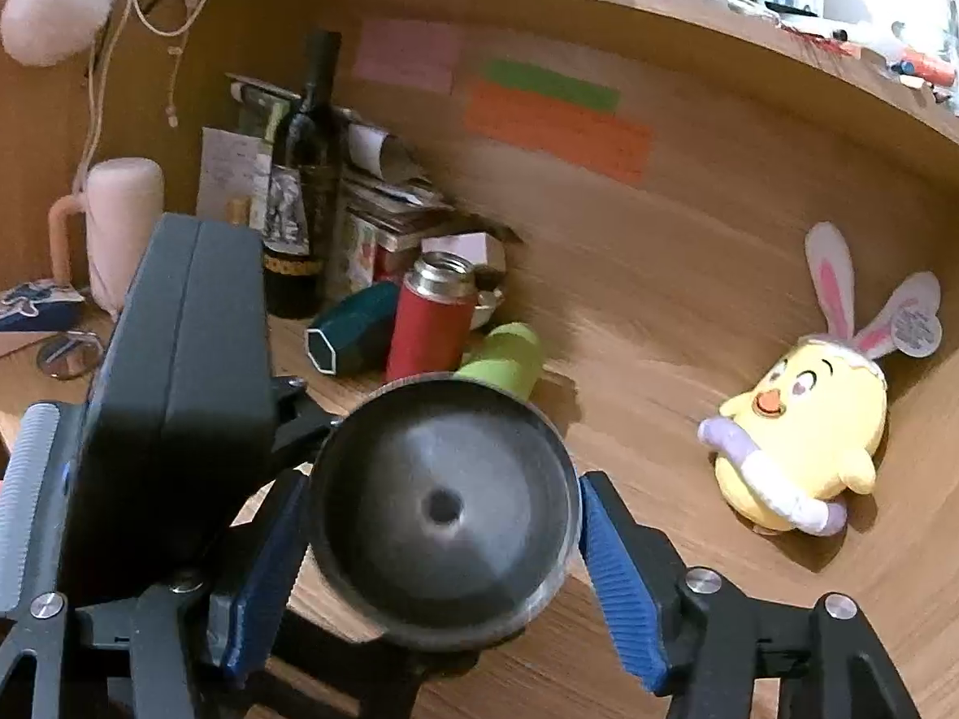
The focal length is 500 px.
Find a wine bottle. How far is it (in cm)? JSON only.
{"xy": [305, 184], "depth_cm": 44.6}
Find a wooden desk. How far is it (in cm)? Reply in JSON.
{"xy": [610, 696], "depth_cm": 23.3}
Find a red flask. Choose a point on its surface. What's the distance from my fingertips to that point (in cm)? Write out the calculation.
Where the fingertips would meet: at (440, 493), depth ≈ 12.9 cm
Red flask: at (431, 322), depth ≈ 39.3 cm
Forward = object depth − fingertip depth = 39.3 − 12.9 = 26.4 cm
Right of the fingertips ≈ -0.5 cm
Down from the fingertips ≈ -6.2 cm
Straight-line distance = √(forward² + right² + down²) = √(26.4² + (-0.5)² + (-6.2)²) = 27.1 cm
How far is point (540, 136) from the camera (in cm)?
49.9
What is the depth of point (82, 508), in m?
0.061
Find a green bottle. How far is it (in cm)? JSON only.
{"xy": [505, 355], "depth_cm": 42.6}
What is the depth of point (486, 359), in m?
0.415
